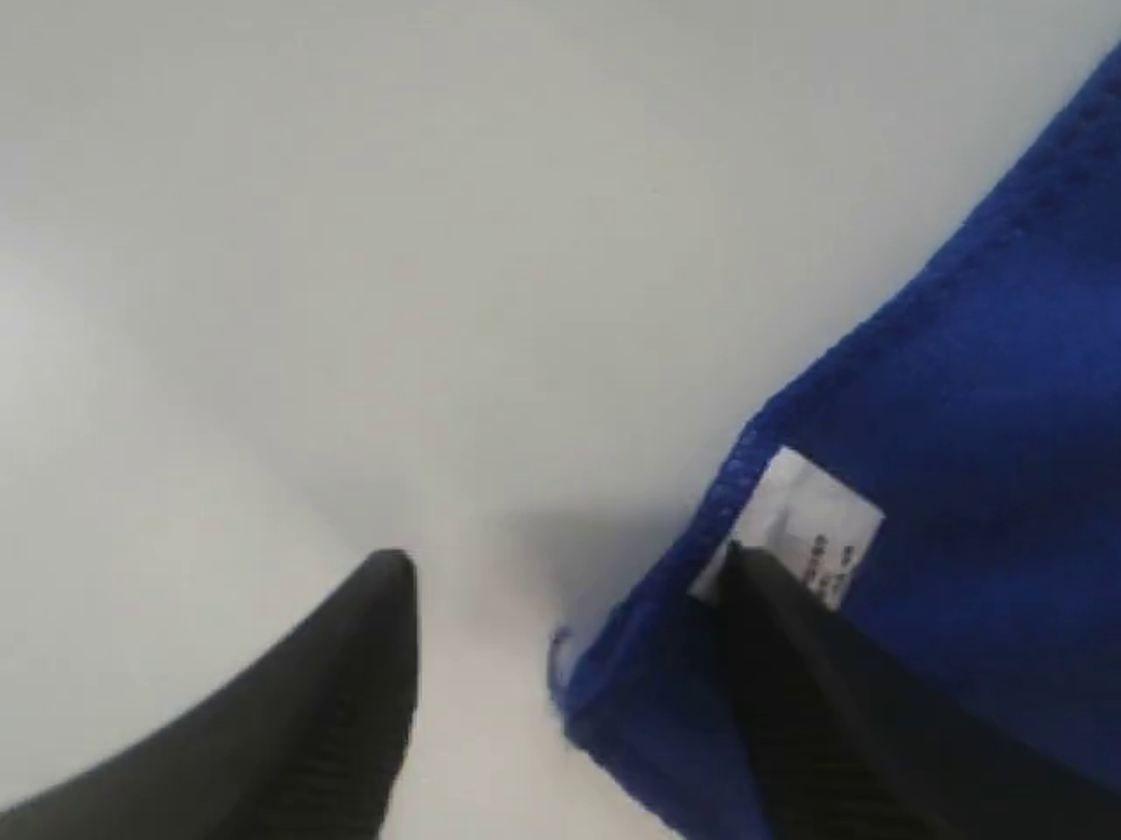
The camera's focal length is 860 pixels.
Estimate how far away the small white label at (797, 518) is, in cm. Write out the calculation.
Physical size ≈ 2.0 cm
Opposite edges: (755, 489), (860, 562)
Size in the image = √((860 - 755)² + (562 - 489)²) = 128 px
Distance = focal length · physical size / size in the image = 860 · 2.0 / 128 = 13.4 cm
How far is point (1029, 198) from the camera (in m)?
0.125
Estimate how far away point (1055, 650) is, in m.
0.131
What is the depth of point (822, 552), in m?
0.131
